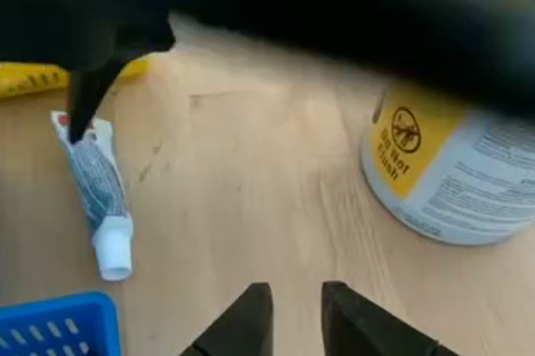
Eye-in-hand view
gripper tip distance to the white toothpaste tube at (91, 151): 0.20 m
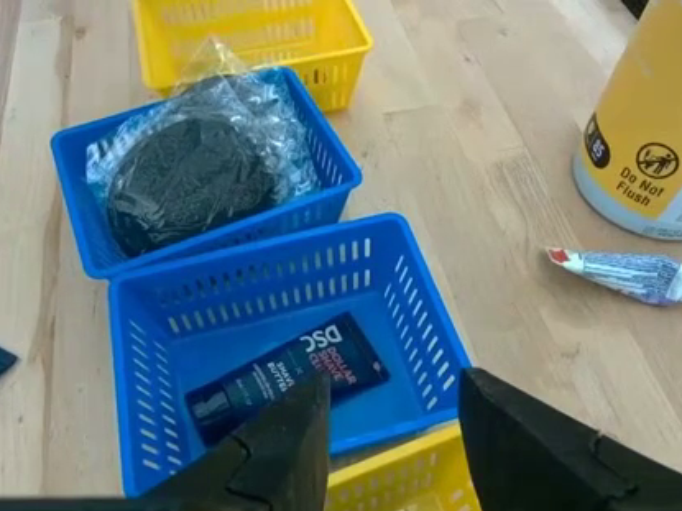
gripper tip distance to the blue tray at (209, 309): 0.20 m
